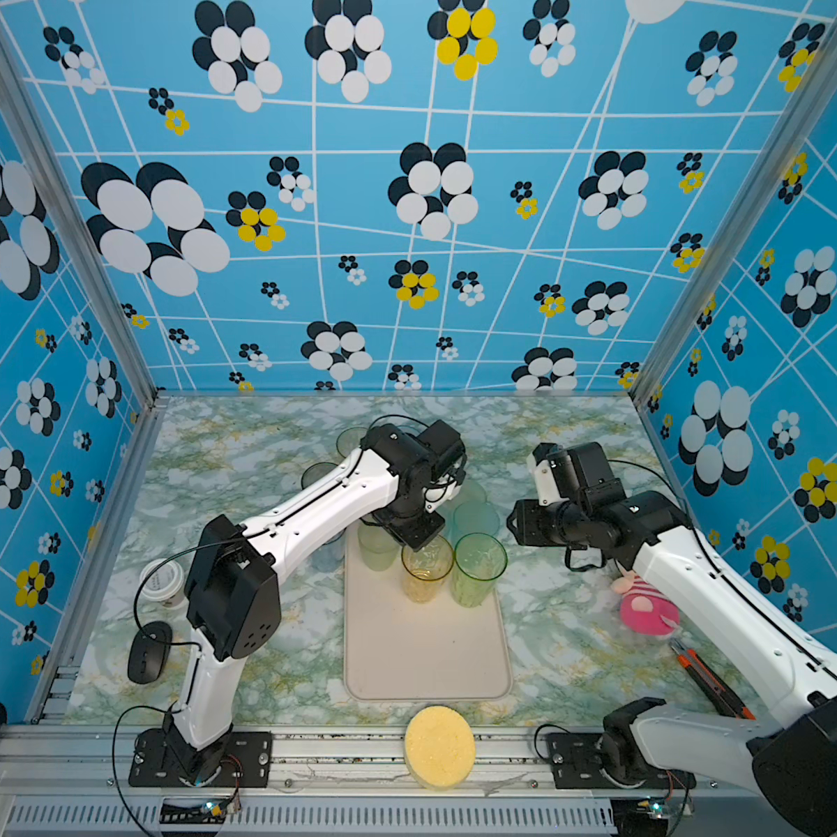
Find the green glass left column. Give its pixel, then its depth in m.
(476, 554), 0.845 m
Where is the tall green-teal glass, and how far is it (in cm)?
(479, 516), 88.3 cm
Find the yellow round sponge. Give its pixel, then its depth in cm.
(441, 751), 73.2 cm
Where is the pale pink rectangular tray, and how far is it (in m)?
(402, 648), 0.844 m
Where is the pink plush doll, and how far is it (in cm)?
(644, 609), 83.0 cm
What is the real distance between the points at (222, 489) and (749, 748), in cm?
89.9
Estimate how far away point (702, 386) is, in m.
1.044
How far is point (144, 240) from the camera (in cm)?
96.9
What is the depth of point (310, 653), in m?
0.855
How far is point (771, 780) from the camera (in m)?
0.438
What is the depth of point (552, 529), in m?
0.687
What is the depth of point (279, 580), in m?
0.514
